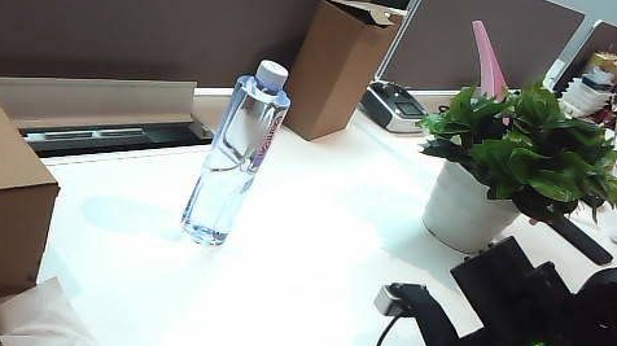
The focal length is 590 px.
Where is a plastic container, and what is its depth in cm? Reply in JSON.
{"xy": [259, 103], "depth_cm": 61.8}
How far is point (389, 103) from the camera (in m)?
1.335
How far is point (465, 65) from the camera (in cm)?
173.1
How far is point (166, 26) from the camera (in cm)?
88.0
